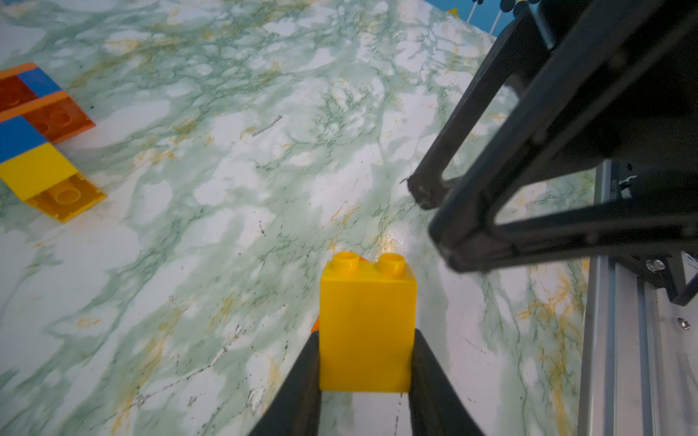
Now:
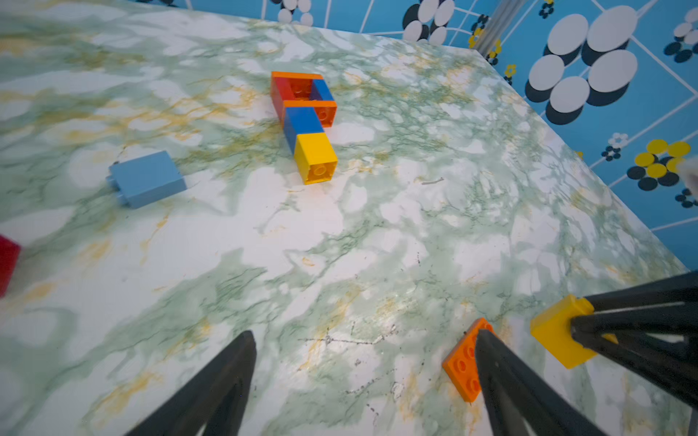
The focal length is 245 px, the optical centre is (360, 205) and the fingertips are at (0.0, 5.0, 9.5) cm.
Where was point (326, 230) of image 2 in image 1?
[112, 265]
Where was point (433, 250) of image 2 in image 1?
[281, 207]
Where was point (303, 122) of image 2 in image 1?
[8, 144]
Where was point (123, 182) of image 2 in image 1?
out of view
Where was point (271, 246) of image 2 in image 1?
[19, 333]
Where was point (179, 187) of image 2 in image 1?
out of view
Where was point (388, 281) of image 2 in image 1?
[221, 277]
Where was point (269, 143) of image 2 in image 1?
out of view
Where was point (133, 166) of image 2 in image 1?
out of view
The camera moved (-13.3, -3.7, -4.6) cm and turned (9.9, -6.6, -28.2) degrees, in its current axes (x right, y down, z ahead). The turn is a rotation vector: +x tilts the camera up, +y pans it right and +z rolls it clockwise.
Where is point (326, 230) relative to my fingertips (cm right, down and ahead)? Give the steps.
Match in image 1: (112, 265)
Lens distortion: small
Without the rotation = (112, 265) rotated by (-9.9, 6.6, 28.2) degrees = (151, 192)
Parallax in x = 151 − 326 = -175 px
Pixels from centre = 151 − 360 = -209 px
Depth = (focal length × move right − pixels from centre × move ahead) / parallax = (245 × (-13.3) − (-209) × (-4.6)) / (-175) = (-3258.5 − 961.4) / (-175) = -4219.9 / (-175) = 24.1 cm
Right of the camera ≈ -3.3 cm
Down from the camera ≈ 2.3 cm
Offset = (right, down, depth) − fingertips = (-3.3, 2.3, 24.1) − (0.0, 5.0, 9.5) = (-3.3, -2.7, 14.6) cm
Between the fingers? no
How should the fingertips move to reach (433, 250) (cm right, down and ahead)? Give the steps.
Match in image 1: (281, 207)
Lens distortion: small
Without the rotation = (281, 207) rotated by (-9.9, 6.6, 28.2) degrees = (308, 217)
Parallax in x = 308 − 433 = -125 px
Pixels from centre = 308 − 360 = -52 px
Depth = (focal length × move right − pixels from centre × move ahead) / parallax = (245 × (-13.3) − (-52) × (-4.6)) / (-125) = (-3258.5 − 239.2) / (-125) = -3497.7 / (-125) = 28.0 cm
Right of the camera ≈ 8.4 cm
Down from the camera ≈ 4.9 cm
Offset = (right, down, depth) − fingertips = (8.4, 4.9, 28.0) − (0.0, 5.0, 9.5) = (8.4, -0.1, 18.5) cm
Between the fingers? no
